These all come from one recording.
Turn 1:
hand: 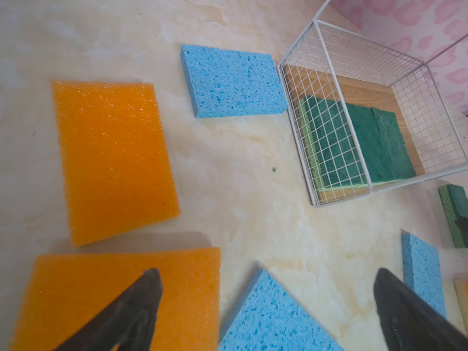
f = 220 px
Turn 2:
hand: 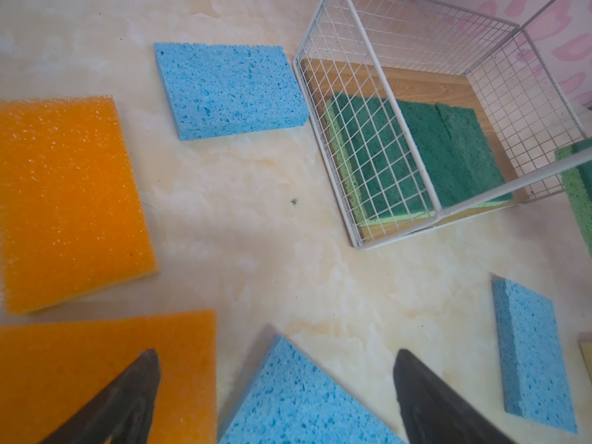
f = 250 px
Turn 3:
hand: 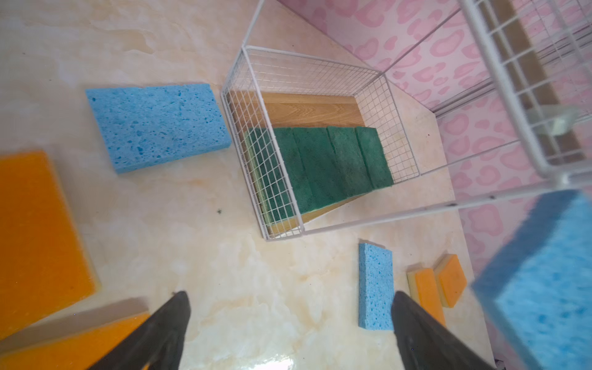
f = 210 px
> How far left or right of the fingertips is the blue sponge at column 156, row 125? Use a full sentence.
Relative to the jaws, the side-to-side position of the blue sponge at column 156, row 125 is 5.3 in to the left.
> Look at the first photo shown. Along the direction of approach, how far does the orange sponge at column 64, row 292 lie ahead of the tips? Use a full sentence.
Depth-wise, along the approach, the orange sponge at column 64, row 292 lies in front of the fingers by 0.9 in.
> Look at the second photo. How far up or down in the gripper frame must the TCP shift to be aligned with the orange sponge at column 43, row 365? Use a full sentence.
The TCP, moving up or down in the tool frame to center on the orange sponge at column 43, row 365, needs to go 0.9 in down.
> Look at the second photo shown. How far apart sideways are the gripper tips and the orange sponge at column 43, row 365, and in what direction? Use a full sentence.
The horizontal offset in the image from the tool tip to the orange sponge at column 43, row 365 is 4.3 in to the left.
